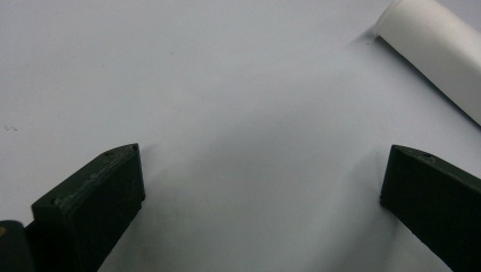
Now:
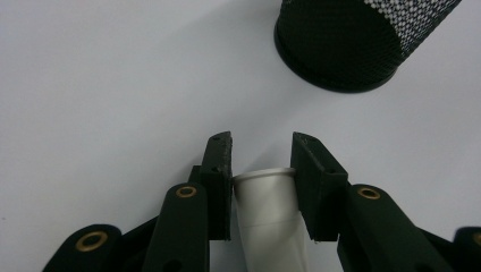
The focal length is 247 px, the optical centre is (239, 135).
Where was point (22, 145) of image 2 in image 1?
[169, 11]
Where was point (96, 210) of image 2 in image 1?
[242, 53]
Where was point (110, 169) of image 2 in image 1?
[247, 27]
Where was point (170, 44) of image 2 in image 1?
out of view
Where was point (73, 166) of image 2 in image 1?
[215, 24]
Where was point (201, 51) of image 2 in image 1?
out of view
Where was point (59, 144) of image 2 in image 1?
[200, 10]
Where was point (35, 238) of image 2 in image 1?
[195, 69]
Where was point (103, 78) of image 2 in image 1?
out of view
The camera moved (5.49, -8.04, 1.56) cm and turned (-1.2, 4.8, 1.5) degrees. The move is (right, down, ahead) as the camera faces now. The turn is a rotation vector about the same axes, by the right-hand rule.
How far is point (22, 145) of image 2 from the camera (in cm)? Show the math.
Match in image 1: (169, 11)
Lens distortion: small
With the camera's turn undone = (169, 11) rotated by (1.2, -4.8, -1.5) degrees = (142, 3)
Disparity in y = 3 - 145 = -142 px
Pixels from centre = 3 - 135 = -132 px
Depth = (focal length * move down - pixels from centre * move ahead) / disparity = (247 * (-8.04) - (-132) * 1.56) / (-142) = (-1985.88 - (-205.92)) / (-142) = -1779.96 / (-142) = 12.5 cm
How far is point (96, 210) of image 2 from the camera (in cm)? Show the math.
Match in image 1: (242, 53)
Lens distortion: small
With the camera's turn undone = (242, 53) rotated by (1.2, -4.8, -1.5) degrees = (219, 47)
Disparity in y = 47 - 210 = -163 px
Pixels from centre = 47 - 135 = -88 px
Depth = (focal length * move down - pixels from centre * move ahead) / disparity = (247 * (-8.04) - (-88) * 1.56) / (-163) = (-1985.88 - (-137.28)) / (-163) = -1848.6 / (-163) = 11.3 cm
